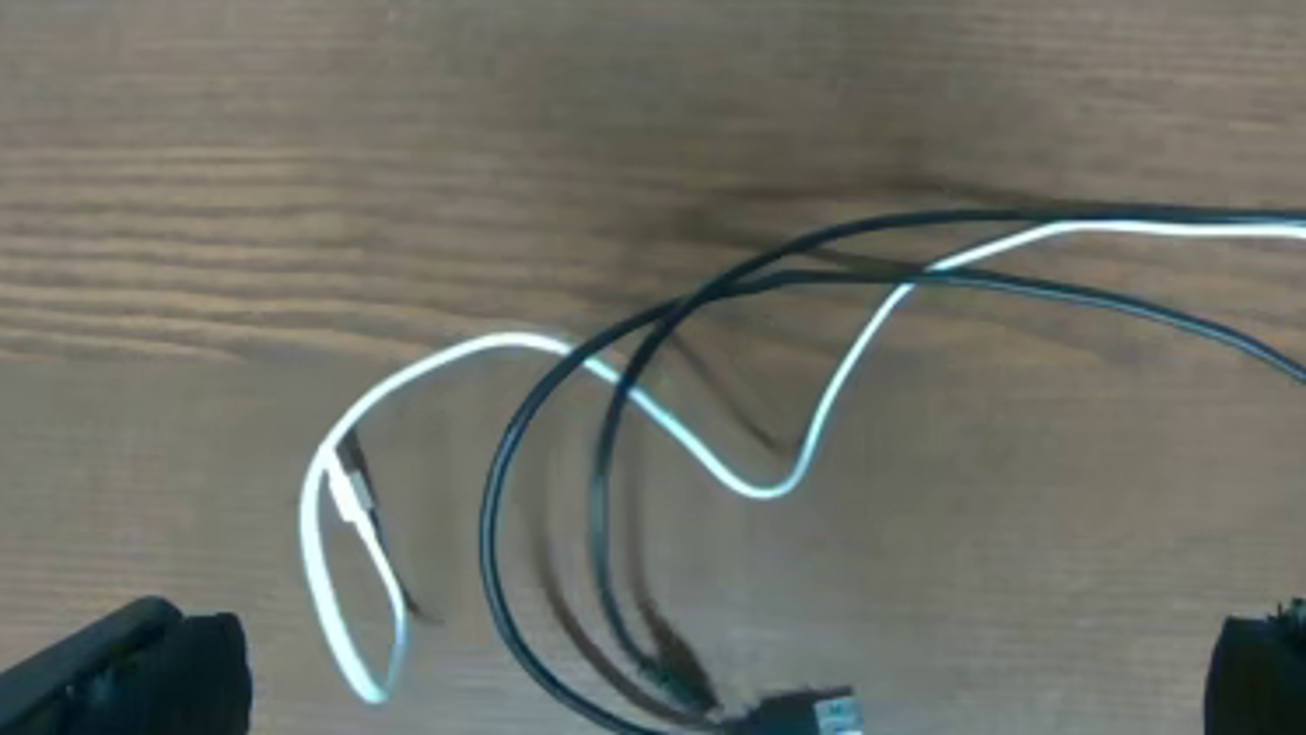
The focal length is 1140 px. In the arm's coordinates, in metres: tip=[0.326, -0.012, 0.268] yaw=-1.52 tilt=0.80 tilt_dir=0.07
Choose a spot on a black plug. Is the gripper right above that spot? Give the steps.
Black plug: at (810, 722)
Going straight down, the gripper lands at: (747, 676)
Error right in the picture ≈ 0.019 m
Error up in the picture ≈ -0.013 m
Picture right, in the arm's axes = (cos(yaw), sin(yaw)) = (cos(-1.52), sin(-1.52)) = (0.051, -0.999)
Picture up, in the arm's axes = (-sin(yaw), cos(yaw)) = (0.999, 0.051)
Move = error right * picture right + error up * picture up = 0.019 * (0.051, -0.999) + (-0.013) * (0.999, 0.051) = (-0.012, -0.020) m
Goal = tip + move = (0.326, -0.012) + (-0.012, -0.020) = (0.314, -0.032) m
Length of the move = sqrt((-0.012)^2 + (-0.020)^2) = 0.023 m
Lined up (within 0.02 m)? 0.023 >= 0.02, so no
